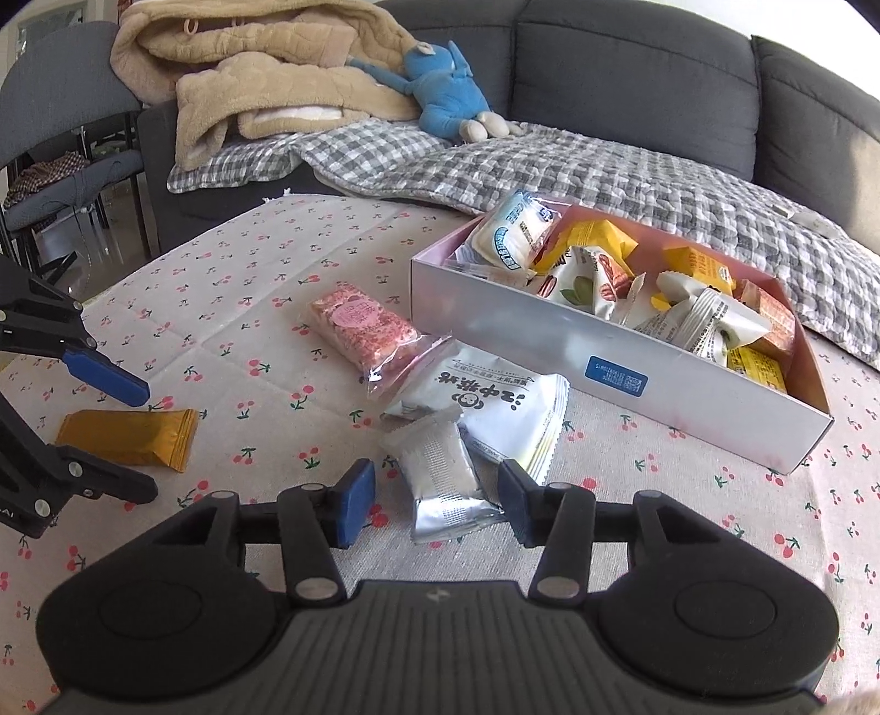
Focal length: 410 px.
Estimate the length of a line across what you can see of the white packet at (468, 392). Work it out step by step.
Physical size ≈ 7.7 cm
Edges: (414, 368), (559, 434)
Size in pixels = √((559 − 414)² + (434 − 368)²) = 159 px
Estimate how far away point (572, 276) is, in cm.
21.1
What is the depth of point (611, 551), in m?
0.138
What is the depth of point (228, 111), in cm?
52.2
